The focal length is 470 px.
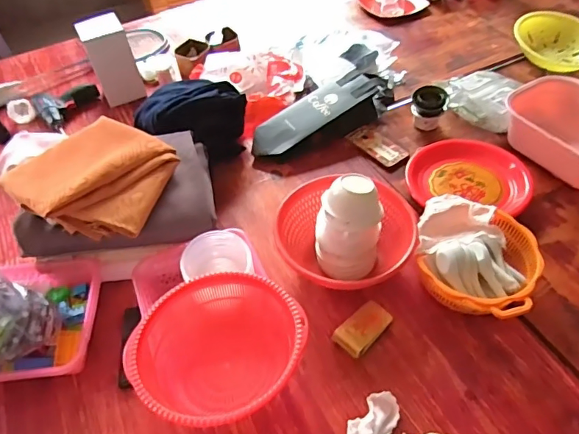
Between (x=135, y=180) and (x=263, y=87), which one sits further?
(x=263, y=87)

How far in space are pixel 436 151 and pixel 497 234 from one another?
263mm

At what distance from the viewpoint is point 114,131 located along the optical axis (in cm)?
93.7

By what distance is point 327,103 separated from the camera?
3.767 ft

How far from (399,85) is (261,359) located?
876mm

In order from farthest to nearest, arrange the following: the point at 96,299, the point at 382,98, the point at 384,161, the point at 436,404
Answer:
the point at 382,98 > the point at 384,161 > the point at 96,299 > the point at 436,404

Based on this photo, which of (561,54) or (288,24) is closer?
(561,54)

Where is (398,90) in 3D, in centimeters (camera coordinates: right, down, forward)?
(29.6, -34.4, 127.7)

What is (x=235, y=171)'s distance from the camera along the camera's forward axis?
43.57 inches

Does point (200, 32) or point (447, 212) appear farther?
point (200, 32)

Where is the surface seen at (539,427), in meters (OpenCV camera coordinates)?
(0.379, 0.318, 0.707)

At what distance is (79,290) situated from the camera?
2.886ft

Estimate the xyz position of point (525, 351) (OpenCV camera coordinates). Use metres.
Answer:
(0.394, 0.225, 0.779)

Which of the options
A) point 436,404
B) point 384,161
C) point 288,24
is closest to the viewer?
point 436,404

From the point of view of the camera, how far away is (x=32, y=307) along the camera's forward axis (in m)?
0.758

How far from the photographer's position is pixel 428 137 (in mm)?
1186

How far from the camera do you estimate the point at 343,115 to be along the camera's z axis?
1.149 m

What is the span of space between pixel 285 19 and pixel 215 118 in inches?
28.26

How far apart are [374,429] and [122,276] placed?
0.497 meters

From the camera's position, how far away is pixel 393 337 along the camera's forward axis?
2.659ft

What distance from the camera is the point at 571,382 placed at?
29.12 inches

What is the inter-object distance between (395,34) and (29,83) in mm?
1108

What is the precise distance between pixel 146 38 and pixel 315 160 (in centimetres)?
83.7
